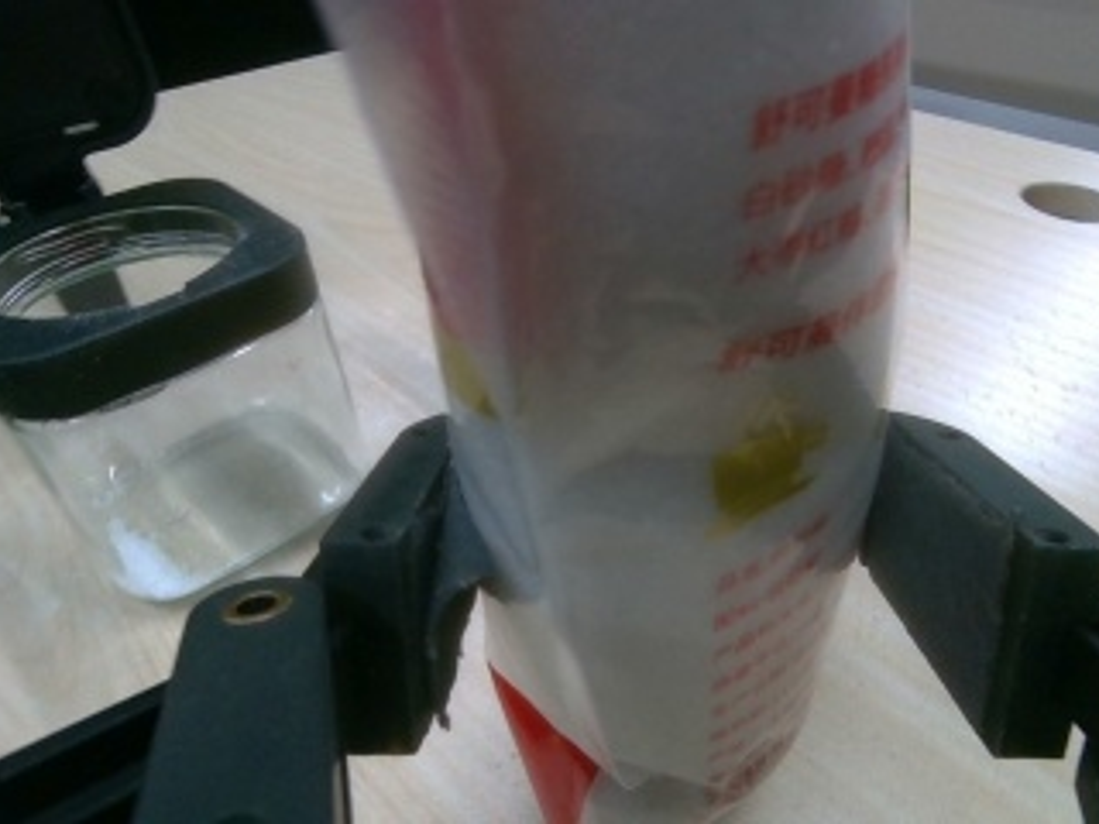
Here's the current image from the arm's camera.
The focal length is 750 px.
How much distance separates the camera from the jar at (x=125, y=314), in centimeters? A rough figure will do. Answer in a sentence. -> Seen from the camera, the jar at (x=125, y=314) lies at a depth of 15 centimeters.
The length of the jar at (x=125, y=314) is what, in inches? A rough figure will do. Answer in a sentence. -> Measured end to end, the jar at (x=125, y=314) is approximately 4 inches.
